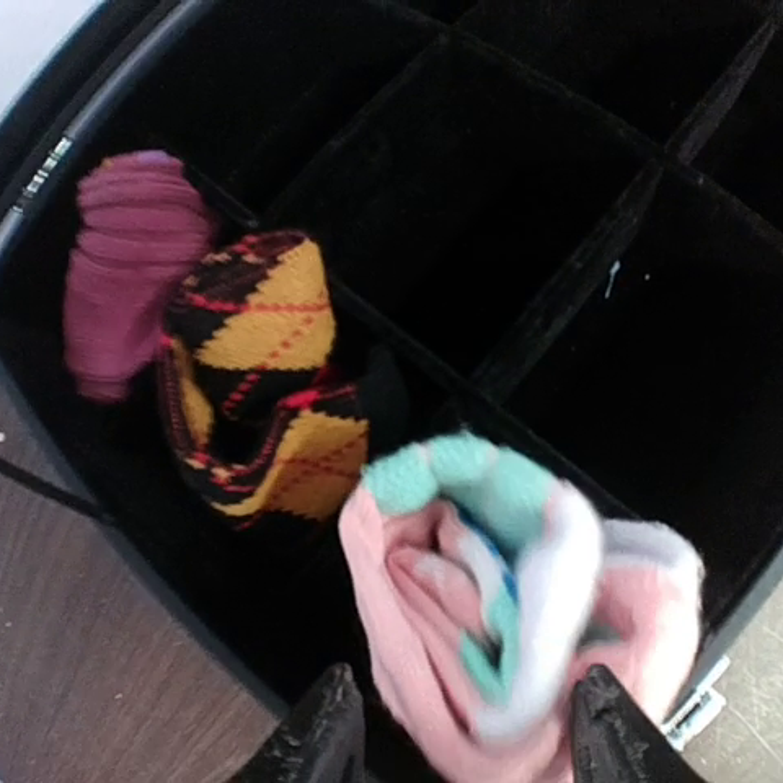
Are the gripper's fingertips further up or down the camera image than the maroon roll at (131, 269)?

down

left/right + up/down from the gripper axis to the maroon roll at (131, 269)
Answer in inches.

4.1 in left / 2.6 in up

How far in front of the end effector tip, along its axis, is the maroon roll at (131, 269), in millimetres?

88 mm

